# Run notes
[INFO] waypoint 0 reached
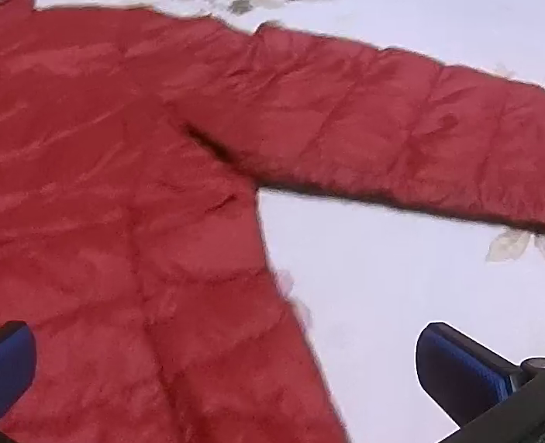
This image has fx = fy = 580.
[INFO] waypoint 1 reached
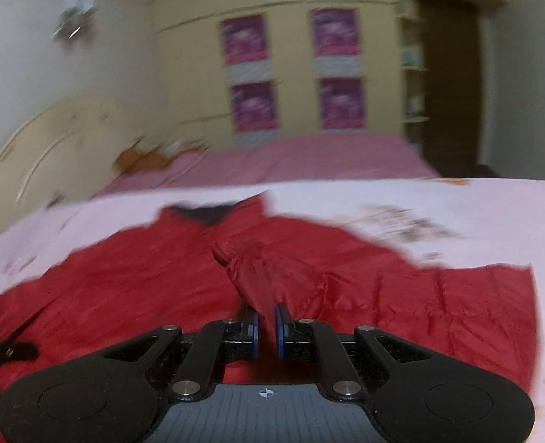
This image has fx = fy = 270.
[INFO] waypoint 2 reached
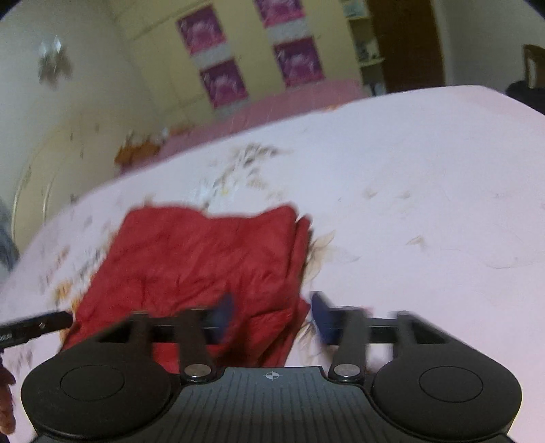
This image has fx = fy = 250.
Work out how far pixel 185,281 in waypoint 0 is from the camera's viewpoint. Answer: 279 millimeters.
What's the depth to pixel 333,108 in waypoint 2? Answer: 558 millimeters.
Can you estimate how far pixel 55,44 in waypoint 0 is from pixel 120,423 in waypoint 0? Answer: 343 millimeters.
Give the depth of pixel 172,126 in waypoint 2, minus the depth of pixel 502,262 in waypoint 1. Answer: 2167 millimeters.
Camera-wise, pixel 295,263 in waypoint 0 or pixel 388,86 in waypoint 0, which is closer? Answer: Pixel 295,263 in waypoint 0.
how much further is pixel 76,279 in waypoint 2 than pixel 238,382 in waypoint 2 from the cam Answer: 326 millimeters.
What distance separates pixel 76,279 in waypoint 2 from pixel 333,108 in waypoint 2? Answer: 682 millimeters.
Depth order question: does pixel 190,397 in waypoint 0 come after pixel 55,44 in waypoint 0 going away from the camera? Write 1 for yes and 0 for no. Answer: 0
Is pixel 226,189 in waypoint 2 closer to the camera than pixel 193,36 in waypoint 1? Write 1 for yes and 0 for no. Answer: 1
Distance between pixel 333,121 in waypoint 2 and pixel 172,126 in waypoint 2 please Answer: 2526 millimeters.
